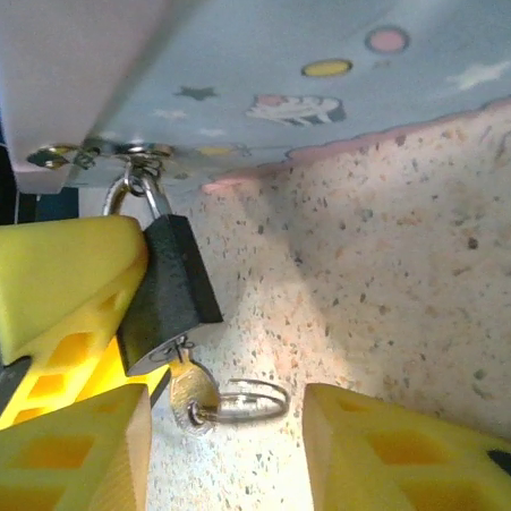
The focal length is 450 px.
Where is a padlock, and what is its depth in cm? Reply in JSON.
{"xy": [172, 301], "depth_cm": 9.6}
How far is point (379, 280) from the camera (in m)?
0.096
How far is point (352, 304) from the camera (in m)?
0.104
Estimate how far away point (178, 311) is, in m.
0.095
